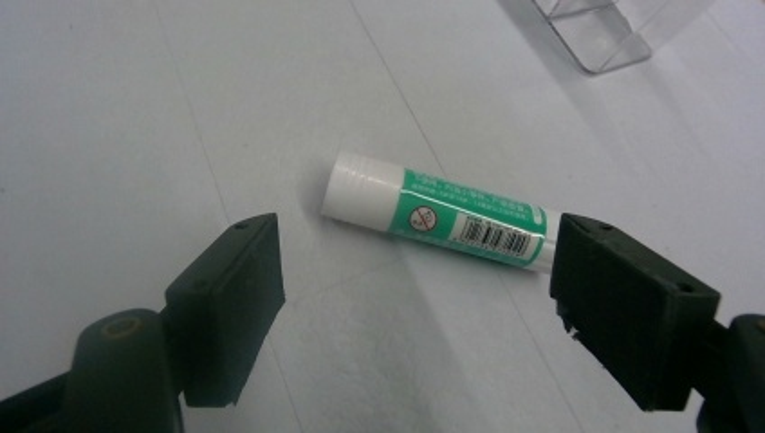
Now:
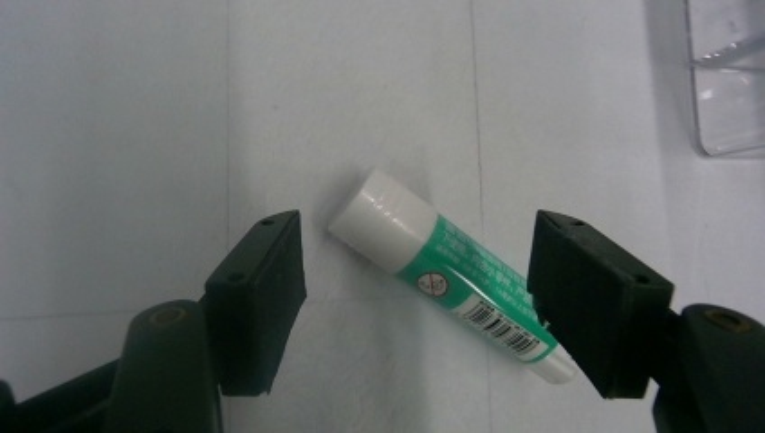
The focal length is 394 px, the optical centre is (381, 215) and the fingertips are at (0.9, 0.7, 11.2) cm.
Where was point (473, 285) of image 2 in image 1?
[455, 207]
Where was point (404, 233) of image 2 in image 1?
[381, 186]
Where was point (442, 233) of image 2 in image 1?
[413, 175]
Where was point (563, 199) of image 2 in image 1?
[505, 142]
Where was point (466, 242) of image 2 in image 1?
[435, 179]
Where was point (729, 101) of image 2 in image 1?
[589, 35]
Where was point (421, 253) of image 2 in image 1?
[402, 195]
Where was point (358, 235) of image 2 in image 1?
[347, 206]
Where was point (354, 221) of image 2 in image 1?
[340, 194]
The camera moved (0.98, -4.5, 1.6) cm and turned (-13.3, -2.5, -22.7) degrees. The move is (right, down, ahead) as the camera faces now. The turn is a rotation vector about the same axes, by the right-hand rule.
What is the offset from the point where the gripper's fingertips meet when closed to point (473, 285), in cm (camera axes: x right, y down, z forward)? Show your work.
Match in image 1: (455, 207)
Lens distortion: small
With the camera's turn undone = (455, 207) rotated by (13.3, 2.5, 22.7) degrees = (490, 150)
Shift in y = 150 - 285 = -135 px
Pixels from centre = 150 - 215 = -65 px
Depth = (focal length * move down - pixels from centre * move ahead) / shift = (394 * (-4.5) - (-65) * 1.6) / (-135) = (-1773 - (-104)) / (-135) = -1669 / (-135) = 12.4 cm
Right of the camera = (x - centre x) * depth / focal length = (473 - 381) * 12.4 / 394 = 2.9 cm
Down from the camera = (y - centre y) * depth / focal length = (285 - 215) * 12.4 / 394 = 2.2 cm
From the fingertips = (right, down, depth) - fingertips = (2.9, 2.2, 12.4) - (0.9, 0.7, 11.2) = (2.0, 1.5, 1.2) cm
Between the fingers? no
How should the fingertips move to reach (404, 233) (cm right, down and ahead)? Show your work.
Match in image 1: (381, 186)
Lens distortion: small
With the camera's turn undone = (381, 186) rotated by (13.3, 2.5, 22.7) degrees = (428, 99)
Shift in y = 99 - 233 = -134 px
Pixels from centre = 99 - 215 = -116 px
Depth = (focal length * move down - pixels from centre * move ahead) / shift = (394 * (-4.5) - (-116) * 1.6) / (-134) = (-1773 - (-185.6)) / (-134) = -1587.4 / (-134) = 11.8 cm
Right of the camera = (x - centre x) * depth / focal length = (404 - 381) * 11.8 / 394 = 0.7 cm
Down from the camera = (y - centre y) * depth / focal length = (233 - 215) * 11.8 / 394 = 0.5 cm
From the fingertips = (right, down, depth) - fingertips = (0.7, 0.5, 11.8) - (0.9, 0.7, 11.2) = (-0.2, -0.2, 0.6) cm
Between the fingers? maybe
